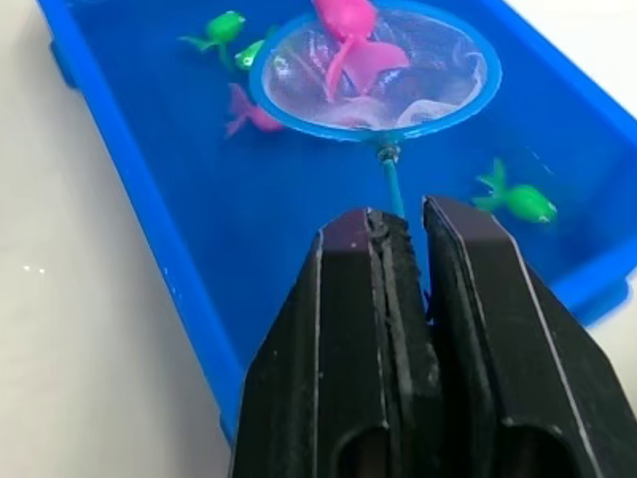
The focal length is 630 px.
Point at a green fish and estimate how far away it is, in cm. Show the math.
Location: (523, 199)
Endpoints: (481, 176), (536, 222)
Apparent size = √((536 − 481)² + (222 − 176)²) = 72 px
Physical size ≈ 3.2 cm
Distance = focal length × physical size / apparent size = 630 × 3.2 / 72 = 28.0 cm
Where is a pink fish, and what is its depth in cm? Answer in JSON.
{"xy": [346, 13], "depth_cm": 21.7}
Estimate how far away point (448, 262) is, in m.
0.073
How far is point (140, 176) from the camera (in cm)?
22.2
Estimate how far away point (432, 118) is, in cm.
18.6
